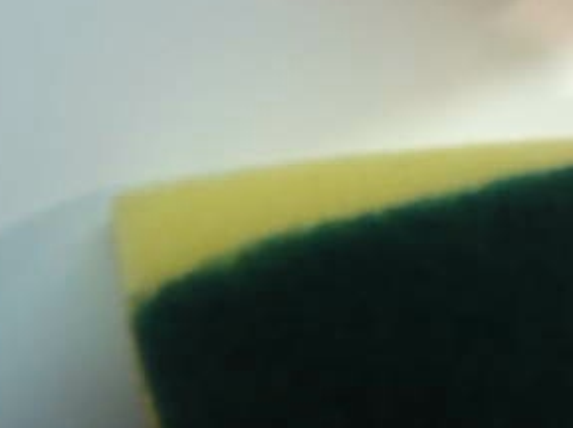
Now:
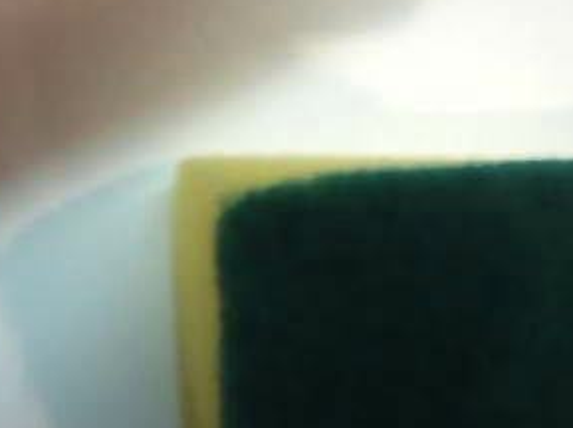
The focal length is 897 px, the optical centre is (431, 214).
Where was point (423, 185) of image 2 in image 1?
moved
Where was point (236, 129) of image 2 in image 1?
out of view
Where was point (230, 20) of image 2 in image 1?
out of view
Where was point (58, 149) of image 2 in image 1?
out of view
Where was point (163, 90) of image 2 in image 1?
out of view
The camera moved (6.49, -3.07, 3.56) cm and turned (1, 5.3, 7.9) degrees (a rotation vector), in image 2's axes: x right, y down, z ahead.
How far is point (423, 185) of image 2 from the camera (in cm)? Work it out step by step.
In image 1: it moved, so can't triangulate
Estimated depth ≈ 8.4 cm
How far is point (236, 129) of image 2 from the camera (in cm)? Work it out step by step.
In image 1: out of view, so can't triangulate
Estimated depth ≈ 10.6 cm
